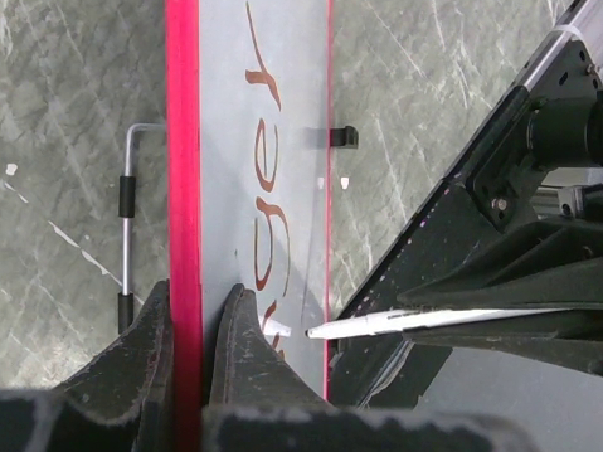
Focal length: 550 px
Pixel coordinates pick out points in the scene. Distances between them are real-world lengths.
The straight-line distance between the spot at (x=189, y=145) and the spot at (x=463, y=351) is 47.6 cm.
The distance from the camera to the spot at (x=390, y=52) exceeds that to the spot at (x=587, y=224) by 20.1 cm.
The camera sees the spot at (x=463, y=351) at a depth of 53.2 cm.
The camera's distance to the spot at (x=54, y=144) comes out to 31.2 cm.
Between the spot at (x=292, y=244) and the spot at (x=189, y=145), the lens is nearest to the spot at (x=189, y=145).
